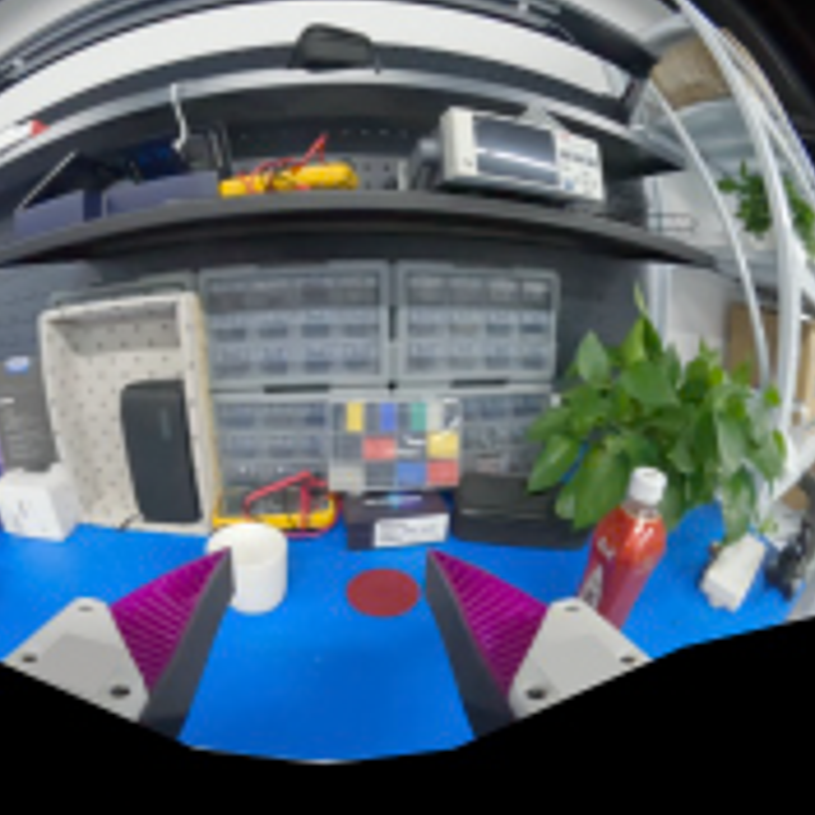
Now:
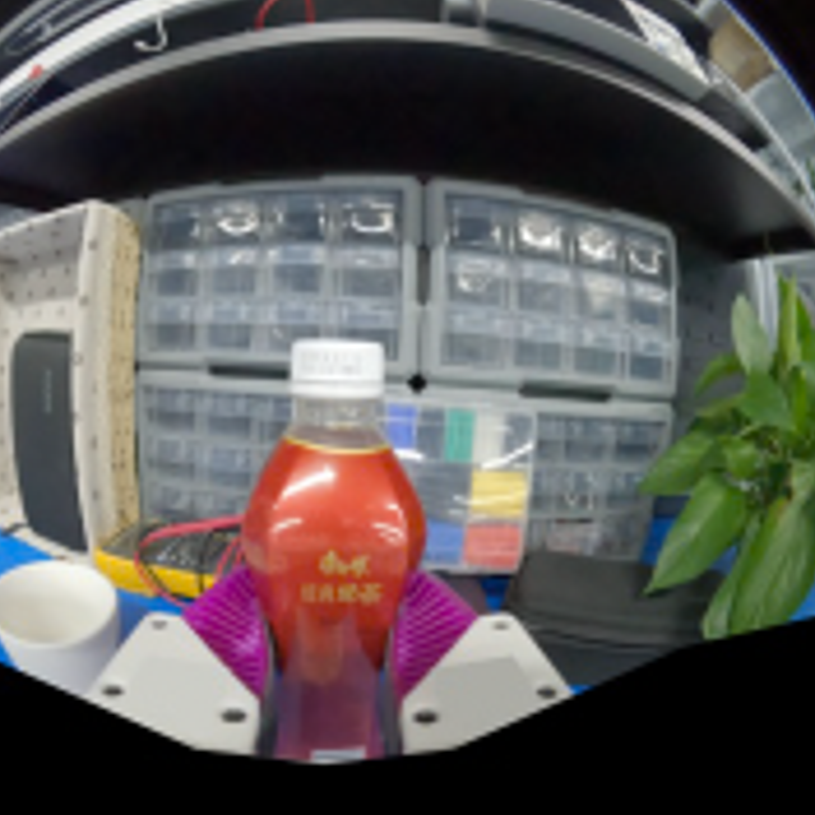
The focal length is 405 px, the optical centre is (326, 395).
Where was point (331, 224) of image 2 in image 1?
[335, 296]
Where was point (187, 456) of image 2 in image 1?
[252, 444]
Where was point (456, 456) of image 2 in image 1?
[418, 427]
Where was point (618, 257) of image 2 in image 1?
[515, 298]
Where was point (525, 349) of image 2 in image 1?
[454, 361]
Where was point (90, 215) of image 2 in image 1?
[181, 306]
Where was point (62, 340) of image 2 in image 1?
[172, 389]
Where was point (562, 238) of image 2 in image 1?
[479, 291]
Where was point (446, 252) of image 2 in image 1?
[406, 308]
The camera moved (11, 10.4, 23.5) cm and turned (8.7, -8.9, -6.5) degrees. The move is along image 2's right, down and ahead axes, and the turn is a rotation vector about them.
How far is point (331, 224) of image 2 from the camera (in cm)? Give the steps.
In image 1: (335, 296)
Lens distortion: too large to triangulate
Estimated depth ~ 34.1 cm
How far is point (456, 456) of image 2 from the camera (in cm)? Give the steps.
In image 1: (418, 427)
Lens distortion: small
With the camera's turn undone = (418, 427) rotated by (-8.7, 8.9, 6.5) degrees = (482, 508)
Parallax in y = 508 - 456 = 52 px
Pixels from centre = 508 - 395 = 113 px
Depth = (focal length * move down - pixels from centre * move ahead) / parallax = (405 * 10.4 - 113 * 23.5) / 52 = (4212 - 2655.5) / 52 = 1556.5 / 52 = 29.9 cm
